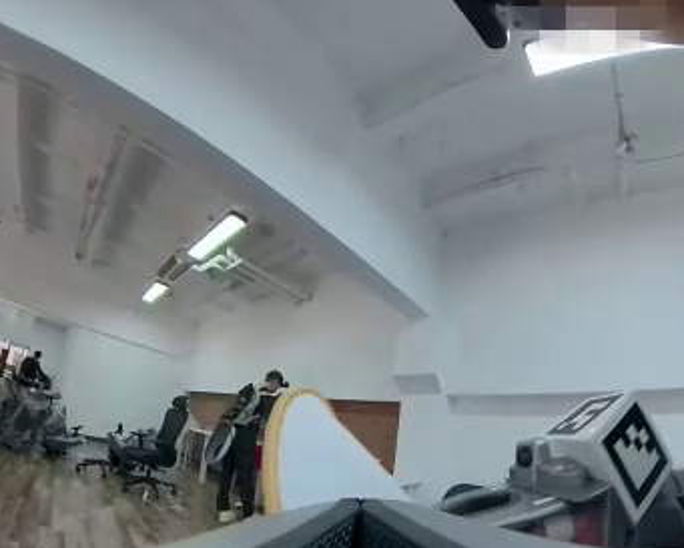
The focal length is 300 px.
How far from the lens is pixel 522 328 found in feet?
6.826

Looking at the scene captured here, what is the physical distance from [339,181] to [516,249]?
63.04 inches

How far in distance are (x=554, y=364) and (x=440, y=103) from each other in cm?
200.2

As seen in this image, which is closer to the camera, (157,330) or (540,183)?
(540,183)

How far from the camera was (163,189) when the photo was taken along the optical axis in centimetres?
344.2

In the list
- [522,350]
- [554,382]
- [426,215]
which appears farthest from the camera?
[426,215]

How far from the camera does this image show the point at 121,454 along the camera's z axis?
272.4cm

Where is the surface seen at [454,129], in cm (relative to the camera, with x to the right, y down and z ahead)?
(85.0, -116.1, 228.9)

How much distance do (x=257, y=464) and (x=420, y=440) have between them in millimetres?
1625

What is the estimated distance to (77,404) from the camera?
3.838 metres

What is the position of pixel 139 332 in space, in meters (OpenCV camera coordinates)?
(-3.753, 0.898, 4.968)

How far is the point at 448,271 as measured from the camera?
2756 mm

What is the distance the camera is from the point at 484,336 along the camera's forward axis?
224.8 cm

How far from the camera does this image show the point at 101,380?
13.924 ft

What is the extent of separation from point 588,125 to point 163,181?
408.4 cm

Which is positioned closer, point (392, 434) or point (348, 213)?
point (348, 213)

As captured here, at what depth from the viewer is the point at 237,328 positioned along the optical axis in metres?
4.997

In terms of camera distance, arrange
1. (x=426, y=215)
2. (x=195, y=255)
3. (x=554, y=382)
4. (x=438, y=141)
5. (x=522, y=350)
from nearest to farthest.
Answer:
(x=554, y=382) < (x=522, y=350) < (x=438, y=141) < (x=426, y=215) < (x=195, y=255)

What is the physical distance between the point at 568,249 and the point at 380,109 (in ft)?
5.949

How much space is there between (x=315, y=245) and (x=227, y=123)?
82.1cm

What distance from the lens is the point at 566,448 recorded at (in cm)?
16.0

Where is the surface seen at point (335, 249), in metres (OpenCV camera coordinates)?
(-0.037, -0.148, 1.874)

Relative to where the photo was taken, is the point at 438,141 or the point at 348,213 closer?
the point at 348,213
